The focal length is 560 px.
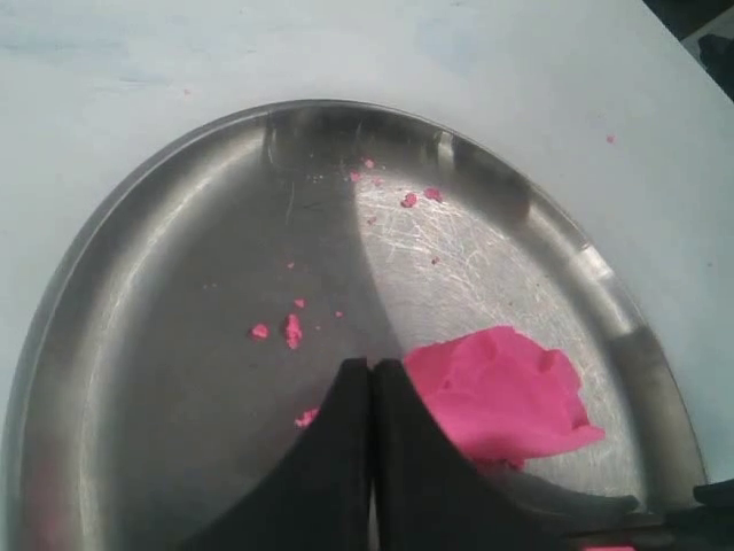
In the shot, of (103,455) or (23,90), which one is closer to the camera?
(103,455)

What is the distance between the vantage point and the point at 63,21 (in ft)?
0.66

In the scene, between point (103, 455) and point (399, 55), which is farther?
point (399, 55)

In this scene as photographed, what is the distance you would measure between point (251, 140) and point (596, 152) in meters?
0.23

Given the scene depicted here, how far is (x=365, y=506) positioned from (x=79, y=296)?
114 millimetres

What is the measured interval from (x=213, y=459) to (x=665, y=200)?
31.8cm

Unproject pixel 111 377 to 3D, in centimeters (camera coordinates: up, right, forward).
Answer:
(-3.4, -6.7, 15.0)

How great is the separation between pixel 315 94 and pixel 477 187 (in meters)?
0.08

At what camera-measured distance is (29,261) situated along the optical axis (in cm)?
15.8

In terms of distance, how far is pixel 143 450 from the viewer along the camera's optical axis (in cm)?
14.8

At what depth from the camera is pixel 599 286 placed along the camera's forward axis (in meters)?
0.26

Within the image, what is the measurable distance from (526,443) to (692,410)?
14.8 cm

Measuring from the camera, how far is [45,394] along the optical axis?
0.463ft

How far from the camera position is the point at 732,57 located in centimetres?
98.0

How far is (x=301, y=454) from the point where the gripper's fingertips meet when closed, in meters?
0.04

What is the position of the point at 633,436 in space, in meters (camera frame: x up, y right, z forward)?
(-0.078, 0.111, 0.236)

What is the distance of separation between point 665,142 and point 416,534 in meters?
0.41

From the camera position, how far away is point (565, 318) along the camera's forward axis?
0.828 feet

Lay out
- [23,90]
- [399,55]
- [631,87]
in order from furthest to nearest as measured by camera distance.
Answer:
[631,87] > [399,55] > [23,90]

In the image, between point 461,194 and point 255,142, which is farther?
point 461,194

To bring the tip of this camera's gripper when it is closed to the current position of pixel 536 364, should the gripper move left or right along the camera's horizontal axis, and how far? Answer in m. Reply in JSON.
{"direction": "right", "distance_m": 0.051}

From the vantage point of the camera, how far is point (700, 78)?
0.50 metres

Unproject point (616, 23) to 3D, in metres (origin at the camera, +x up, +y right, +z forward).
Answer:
(0.182, 0.202, 0.460)

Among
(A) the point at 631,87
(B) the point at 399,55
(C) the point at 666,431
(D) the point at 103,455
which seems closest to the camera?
(D) the point at 103,455

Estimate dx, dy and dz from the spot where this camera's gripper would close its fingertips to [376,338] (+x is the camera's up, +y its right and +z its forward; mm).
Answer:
(1, 2, 79)

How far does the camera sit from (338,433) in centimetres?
8.6

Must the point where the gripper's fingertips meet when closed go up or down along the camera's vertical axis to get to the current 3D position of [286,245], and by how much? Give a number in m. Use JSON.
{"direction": "up", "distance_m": 0.033}
